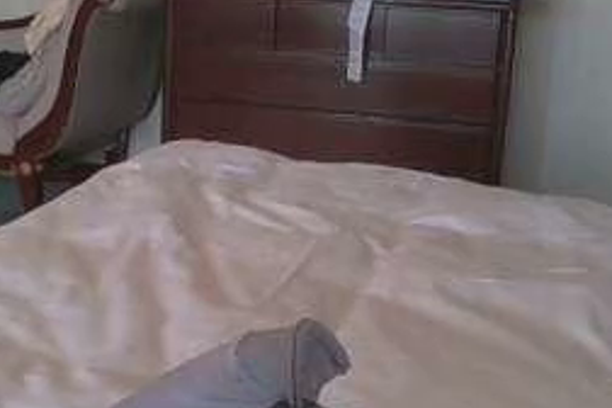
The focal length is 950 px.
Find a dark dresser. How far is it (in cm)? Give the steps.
Pixel: (253, 47)
Edge pixels: (169, 60), (510, 90)
Size in the image = √((510 - 169)² + (90 - 60)²) = 342 px
Real size ≈ 114.0 cm
Distance from the camera = focal length · real size / size in the image = 950 · 114.0 / 342 = 316.7 cm
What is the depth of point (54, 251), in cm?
115.3
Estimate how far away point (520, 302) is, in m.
1.068
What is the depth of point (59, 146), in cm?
323.6
